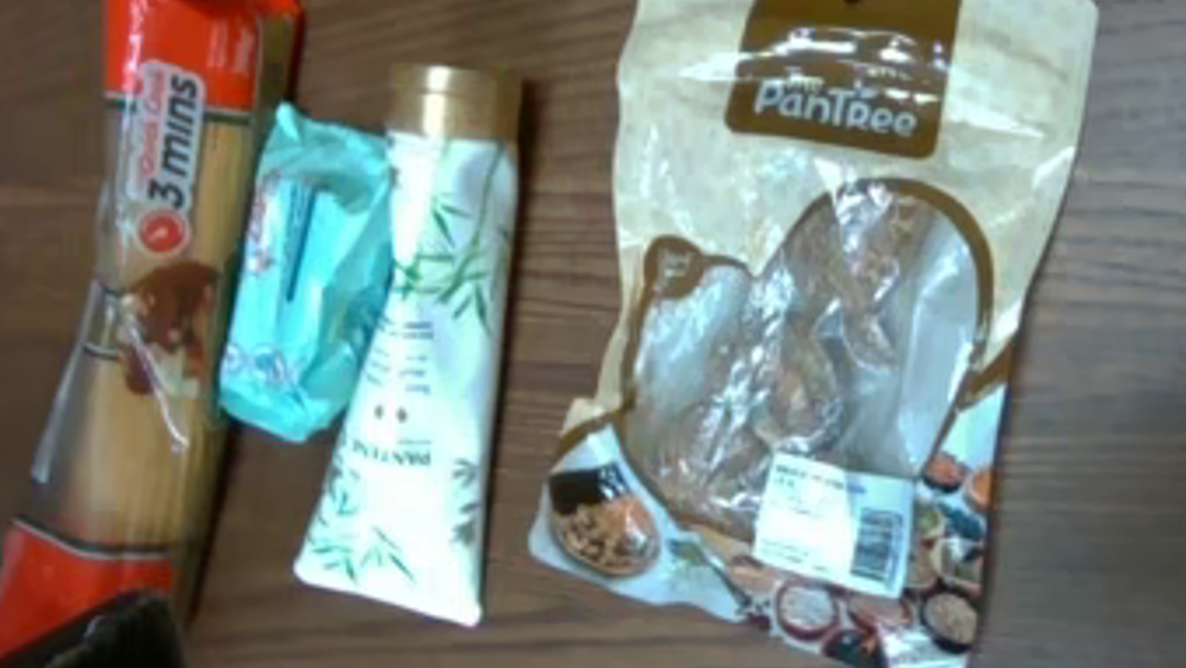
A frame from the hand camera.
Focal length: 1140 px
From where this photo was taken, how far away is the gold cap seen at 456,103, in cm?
40.5 cm
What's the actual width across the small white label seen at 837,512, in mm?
48 mm
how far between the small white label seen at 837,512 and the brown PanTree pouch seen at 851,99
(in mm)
134 mm
